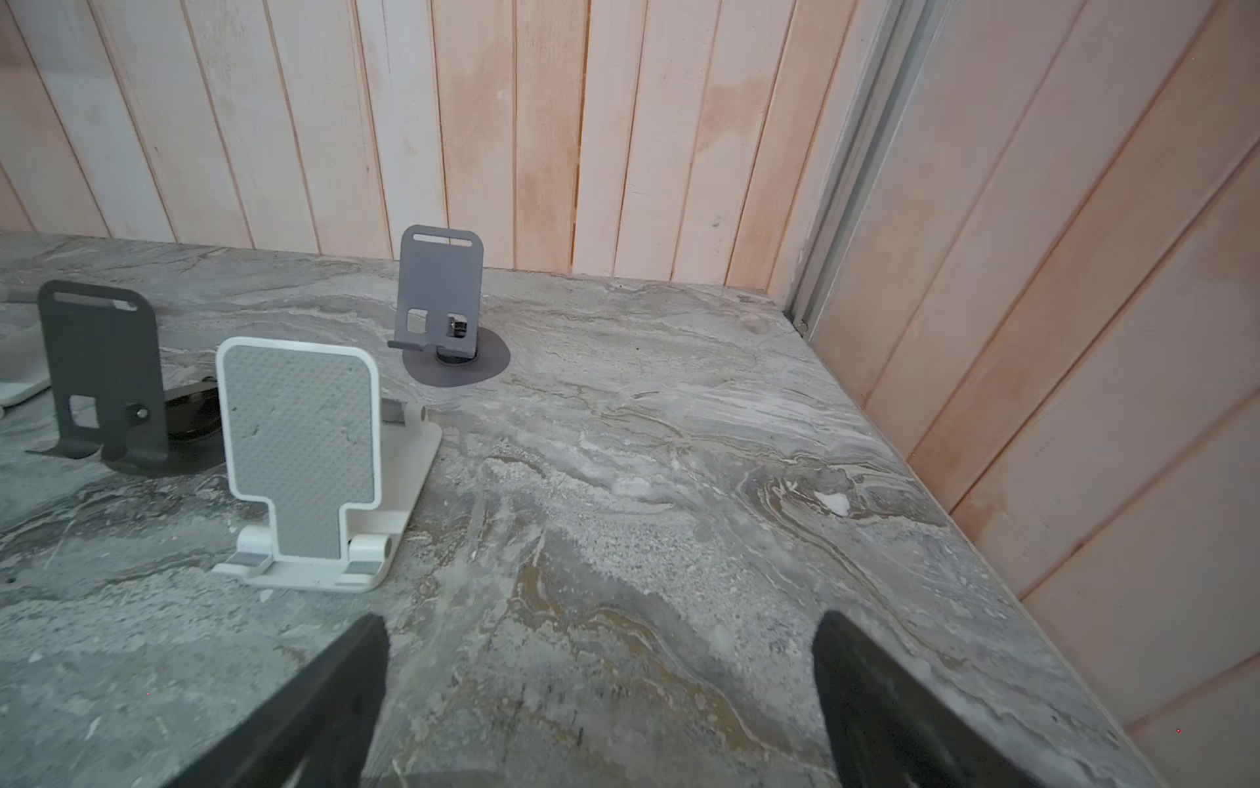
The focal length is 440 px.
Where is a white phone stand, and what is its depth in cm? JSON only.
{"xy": [335, 469], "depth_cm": 19.4}
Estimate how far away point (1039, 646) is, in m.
0.22
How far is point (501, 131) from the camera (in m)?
0.44
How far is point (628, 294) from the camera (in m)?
0.49
